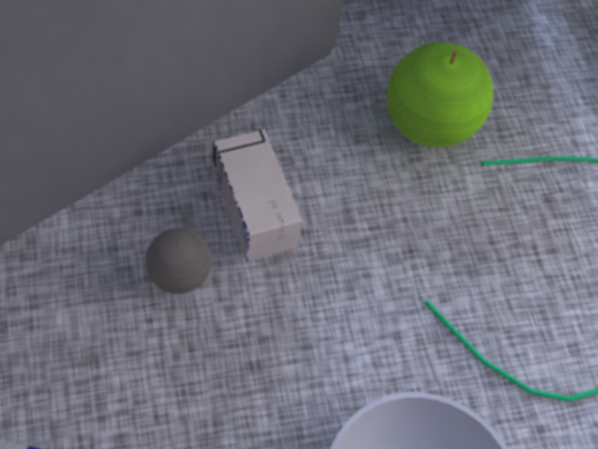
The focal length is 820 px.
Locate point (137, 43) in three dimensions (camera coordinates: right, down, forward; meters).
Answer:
(-0.090, -0.100, 0.452)

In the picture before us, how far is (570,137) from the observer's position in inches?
23.12

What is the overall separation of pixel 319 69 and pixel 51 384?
0.957 feet

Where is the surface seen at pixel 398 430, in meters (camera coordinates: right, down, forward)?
(0.056, 0.116, 0.457)

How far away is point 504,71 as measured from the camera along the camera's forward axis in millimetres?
613

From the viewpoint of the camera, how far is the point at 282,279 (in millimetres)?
510

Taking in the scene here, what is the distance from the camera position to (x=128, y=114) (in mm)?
495

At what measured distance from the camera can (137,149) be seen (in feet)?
1.732

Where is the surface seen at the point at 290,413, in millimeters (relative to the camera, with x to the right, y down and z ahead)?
(-5, 109, 467)

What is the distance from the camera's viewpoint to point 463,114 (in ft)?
1.725

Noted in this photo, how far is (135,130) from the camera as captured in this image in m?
0.512

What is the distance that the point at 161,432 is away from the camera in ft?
1.491

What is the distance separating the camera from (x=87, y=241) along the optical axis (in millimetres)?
511
